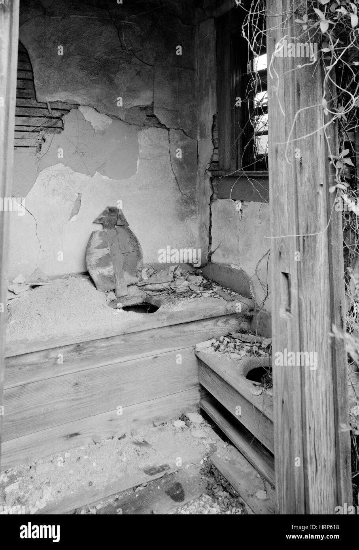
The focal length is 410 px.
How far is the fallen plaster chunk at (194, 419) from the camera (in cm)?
295.3
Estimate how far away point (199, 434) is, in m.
2.783
